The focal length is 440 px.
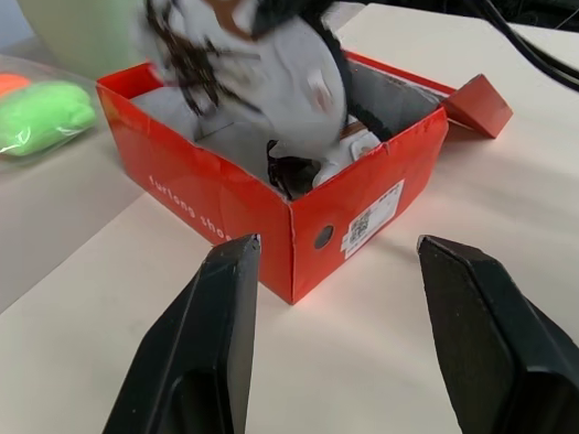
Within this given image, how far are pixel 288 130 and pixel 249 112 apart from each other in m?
0.03

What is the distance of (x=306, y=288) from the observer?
0.26 meters

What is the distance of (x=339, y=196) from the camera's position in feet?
0.76

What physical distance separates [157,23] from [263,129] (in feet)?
0.30

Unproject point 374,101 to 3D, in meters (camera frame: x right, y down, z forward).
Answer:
(0.065, -0.088, 0.334)

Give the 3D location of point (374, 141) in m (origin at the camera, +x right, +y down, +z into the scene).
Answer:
(0.058, -0.051, 0.297)

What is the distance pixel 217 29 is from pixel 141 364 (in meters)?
0.23

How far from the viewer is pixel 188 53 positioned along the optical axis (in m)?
0.27

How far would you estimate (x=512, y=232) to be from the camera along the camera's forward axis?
11.98 inches

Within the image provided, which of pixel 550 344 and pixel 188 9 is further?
pixel 188 9

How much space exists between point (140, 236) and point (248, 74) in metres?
0.14

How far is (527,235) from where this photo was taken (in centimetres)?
30.2

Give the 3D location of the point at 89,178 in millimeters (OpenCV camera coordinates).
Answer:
(-164, -31, 365)

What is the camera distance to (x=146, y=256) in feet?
0.98

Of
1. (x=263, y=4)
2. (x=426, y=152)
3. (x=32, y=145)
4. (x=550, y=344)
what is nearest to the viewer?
(x=550, y=344)

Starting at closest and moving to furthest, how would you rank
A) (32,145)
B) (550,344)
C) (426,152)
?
1. (550,344)
2. (426,152)
3. (32,145)

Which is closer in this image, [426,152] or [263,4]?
[263,4]

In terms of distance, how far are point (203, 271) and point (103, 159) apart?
0.35m

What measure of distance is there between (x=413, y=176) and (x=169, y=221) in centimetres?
17.7

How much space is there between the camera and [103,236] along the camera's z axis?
1.033ft

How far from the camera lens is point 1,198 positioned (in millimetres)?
347

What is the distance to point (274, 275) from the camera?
25.5 cm

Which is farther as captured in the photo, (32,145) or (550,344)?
(32,145)
